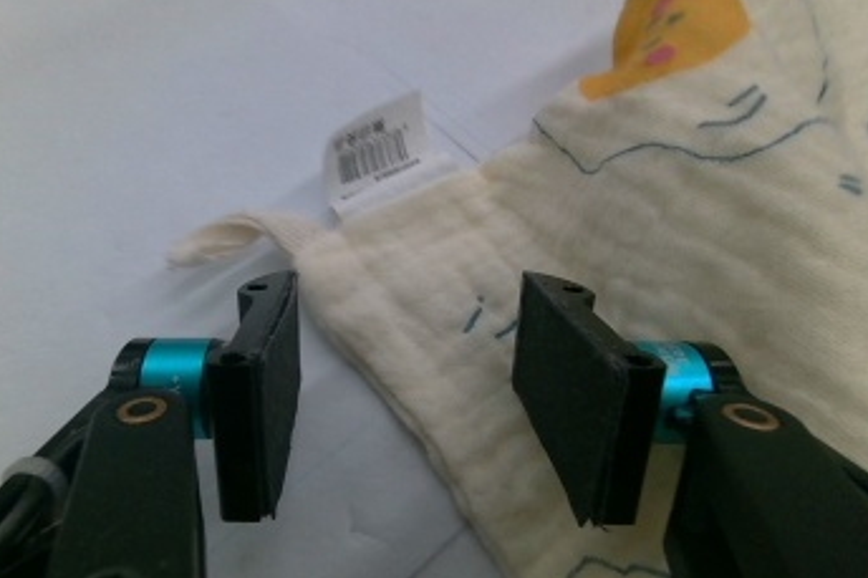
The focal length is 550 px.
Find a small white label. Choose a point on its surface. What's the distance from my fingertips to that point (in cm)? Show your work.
Where the fingertips would meet: pixel (402, 326), depth ≈ 11.4 cm
Small white label: pixel (379, 160), depth ≈ 12.6 cm
Ahead = object depth - fingertip depth = 12.6 - 11.4 = 1.2 cm
Right of the fingertips ≈ -0.4 cm
Down from the fingertips ≈ -3.7 cm
Total distance = sqrt(ahead^2 + right^2 + down^2) = sqrt(1.2^2 + (-0.4)^2 + (-3.7)^2) = 3.9 cm
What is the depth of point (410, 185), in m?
0.12
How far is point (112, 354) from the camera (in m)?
0.12
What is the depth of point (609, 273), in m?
0.10
